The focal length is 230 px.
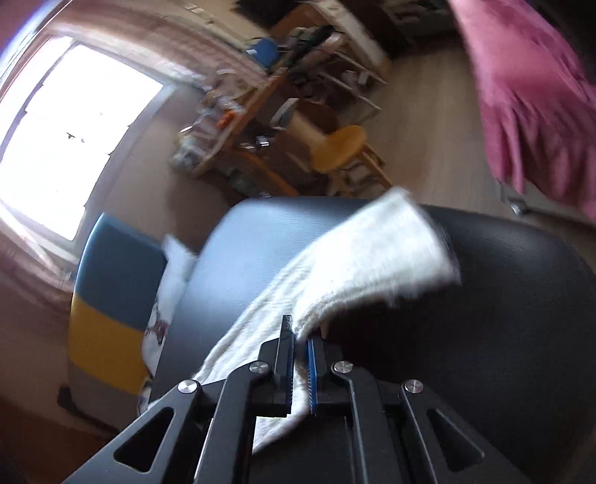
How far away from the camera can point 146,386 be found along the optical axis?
2.440 feet

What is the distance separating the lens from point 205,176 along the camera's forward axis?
108.4 centimetres

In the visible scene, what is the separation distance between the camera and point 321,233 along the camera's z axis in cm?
20.2

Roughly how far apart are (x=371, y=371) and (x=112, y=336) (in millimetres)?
1071

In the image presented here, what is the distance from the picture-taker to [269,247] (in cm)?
25.3

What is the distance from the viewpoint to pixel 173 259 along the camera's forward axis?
60.2cm

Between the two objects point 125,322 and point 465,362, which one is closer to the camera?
point 465,362

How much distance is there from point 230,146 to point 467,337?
77.2cm

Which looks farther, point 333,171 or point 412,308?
point 333,171

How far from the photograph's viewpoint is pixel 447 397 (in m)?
0.085

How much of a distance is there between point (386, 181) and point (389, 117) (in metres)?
0.489

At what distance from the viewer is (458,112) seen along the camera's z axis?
2.174 ft

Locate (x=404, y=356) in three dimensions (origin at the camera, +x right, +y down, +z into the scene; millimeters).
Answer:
(62, 55, 114)

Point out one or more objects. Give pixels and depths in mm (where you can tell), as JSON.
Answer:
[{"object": "round stool", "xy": [341, 149], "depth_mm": 752}, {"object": "pink bedspread", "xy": [532, 97]}]

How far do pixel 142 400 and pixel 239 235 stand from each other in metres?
0.943

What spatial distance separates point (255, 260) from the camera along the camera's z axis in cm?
26.3

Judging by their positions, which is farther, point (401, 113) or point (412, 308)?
point (401, 113)

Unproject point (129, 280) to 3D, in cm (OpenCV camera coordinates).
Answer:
(-67.9, 8.3, 75.2)
